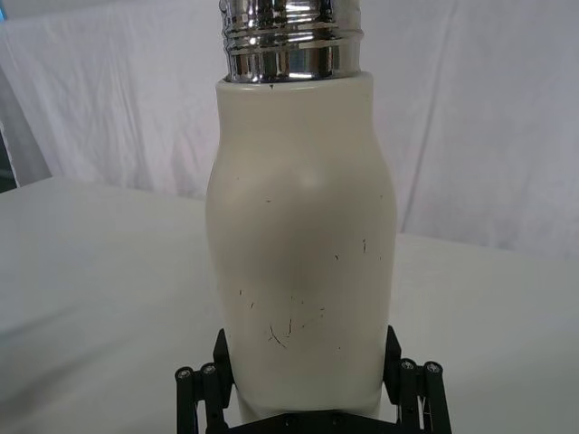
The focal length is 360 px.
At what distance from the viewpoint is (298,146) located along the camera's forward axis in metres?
0.098

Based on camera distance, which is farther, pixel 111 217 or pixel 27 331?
pixel 111 217

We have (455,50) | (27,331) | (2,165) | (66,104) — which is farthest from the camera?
(2,165)

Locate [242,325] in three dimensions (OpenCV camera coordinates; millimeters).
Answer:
(-18, 36, 124)

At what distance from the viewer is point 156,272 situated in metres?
0.407

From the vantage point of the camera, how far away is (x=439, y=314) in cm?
31.6

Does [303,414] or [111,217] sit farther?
[111,217]

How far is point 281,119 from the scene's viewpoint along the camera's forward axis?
97 millimetres

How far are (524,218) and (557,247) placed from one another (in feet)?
0.174

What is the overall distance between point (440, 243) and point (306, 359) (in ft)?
1.170

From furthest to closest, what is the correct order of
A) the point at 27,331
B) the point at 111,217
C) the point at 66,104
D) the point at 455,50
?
the point at 66,104 > the point at 111,217 > the point at 455,50 > the point at 27,331

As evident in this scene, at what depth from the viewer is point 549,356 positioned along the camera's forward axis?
266 millimetres

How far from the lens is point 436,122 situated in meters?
0.438

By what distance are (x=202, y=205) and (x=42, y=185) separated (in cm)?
41.6

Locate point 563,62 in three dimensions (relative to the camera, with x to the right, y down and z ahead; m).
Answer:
(0.277, -0.164, 0.363)

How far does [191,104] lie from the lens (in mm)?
602

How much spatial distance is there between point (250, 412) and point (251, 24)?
5.51 inches

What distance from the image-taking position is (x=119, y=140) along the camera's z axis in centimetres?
72.1

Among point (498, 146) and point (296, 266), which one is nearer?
point (296, 266)

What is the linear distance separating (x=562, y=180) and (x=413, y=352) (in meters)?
0.290

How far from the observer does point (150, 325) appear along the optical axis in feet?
1.066

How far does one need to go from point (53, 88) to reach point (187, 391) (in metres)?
0.841

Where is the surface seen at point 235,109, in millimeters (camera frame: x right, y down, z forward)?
(-16, -32, 101)
